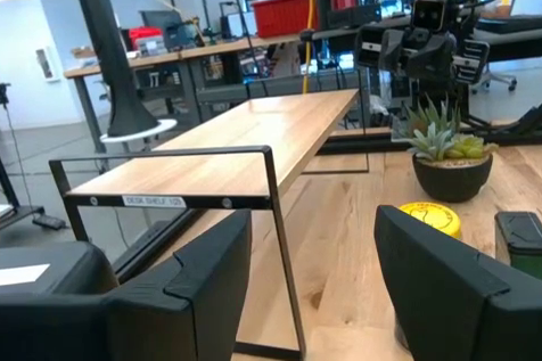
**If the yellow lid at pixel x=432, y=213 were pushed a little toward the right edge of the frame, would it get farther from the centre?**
yes

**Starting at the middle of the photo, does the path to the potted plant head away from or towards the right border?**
towards

